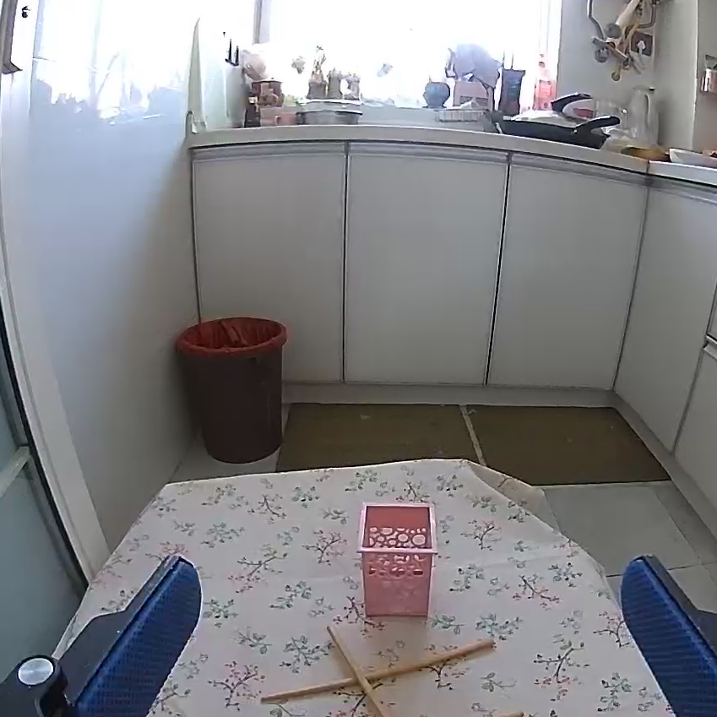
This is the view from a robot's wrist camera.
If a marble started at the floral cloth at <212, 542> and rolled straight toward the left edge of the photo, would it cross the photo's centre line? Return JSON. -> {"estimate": "no"}
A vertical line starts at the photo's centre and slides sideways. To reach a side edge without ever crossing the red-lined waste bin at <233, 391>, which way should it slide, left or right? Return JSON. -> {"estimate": "right"}
